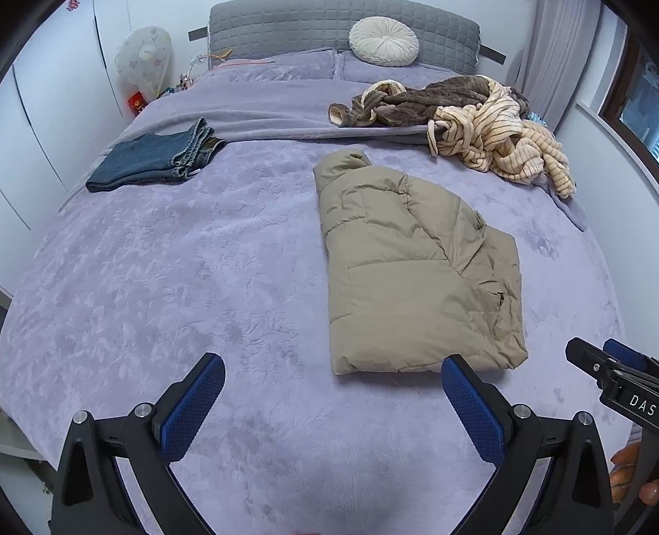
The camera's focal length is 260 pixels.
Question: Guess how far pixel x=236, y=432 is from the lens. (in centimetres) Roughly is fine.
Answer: 28 centimetres.

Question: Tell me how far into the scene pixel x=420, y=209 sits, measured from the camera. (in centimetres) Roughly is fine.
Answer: 35 centimetres.

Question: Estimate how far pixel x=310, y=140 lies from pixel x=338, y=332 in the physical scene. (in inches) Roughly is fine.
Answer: 21 inches.

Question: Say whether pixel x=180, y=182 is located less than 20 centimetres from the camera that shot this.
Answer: Nope.

